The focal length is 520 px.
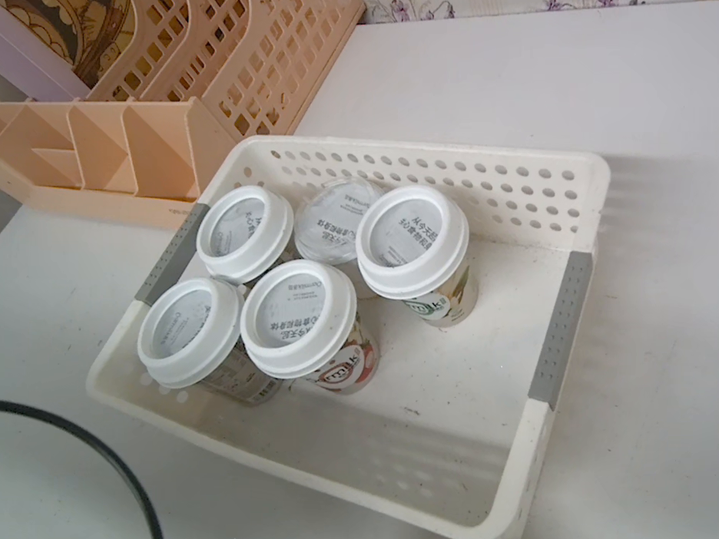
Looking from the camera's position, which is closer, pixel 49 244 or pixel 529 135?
pixel 529 135

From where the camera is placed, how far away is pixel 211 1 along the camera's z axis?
1.930ft

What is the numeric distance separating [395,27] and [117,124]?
0.972 ft

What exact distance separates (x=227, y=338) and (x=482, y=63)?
344 millimetres

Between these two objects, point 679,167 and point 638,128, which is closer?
point 679,167

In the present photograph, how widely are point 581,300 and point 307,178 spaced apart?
10.46 inches

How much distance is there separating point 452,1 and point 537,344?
0.420 meters

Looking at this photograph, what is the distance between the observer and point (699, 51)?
1.301ft

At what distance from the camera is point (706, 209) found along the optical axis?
31.9cm

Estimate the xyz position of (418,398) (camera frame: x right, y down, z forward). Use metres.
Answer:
(0.042, 0.082, 0.345)

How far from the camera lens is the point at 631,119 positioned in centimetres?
39.1

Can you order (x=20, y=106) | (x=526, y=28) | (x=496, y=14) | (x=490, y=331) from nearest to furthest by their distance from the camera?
(x=490, y=331) < (x=526, y=28) < (x=496, y=14) < (x=20, y=106)

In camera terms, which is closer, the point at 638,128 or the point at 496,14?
the point at 638,128

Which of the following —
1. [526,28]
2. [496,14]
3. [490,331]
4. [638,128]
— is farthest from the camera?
[496,14]

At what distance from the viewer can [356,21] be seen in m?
0.643

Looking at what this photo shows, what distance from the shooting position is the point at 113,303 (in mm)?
552

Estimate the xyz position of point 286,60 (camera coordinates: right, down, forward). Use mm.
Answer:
(-63, -192, 566)

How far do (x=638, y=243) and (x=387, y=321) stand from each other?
0.621 feet

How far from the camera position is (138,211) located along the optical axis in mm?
563

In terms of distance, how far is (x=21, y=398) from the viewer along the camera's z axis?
53.7 centimetres

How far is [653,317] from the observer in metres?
0.297

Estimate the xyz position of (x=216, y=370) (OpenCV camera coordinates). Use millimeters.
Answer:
(-87, 62, 358)

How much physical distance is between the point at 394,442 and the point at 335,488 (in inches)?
3.74
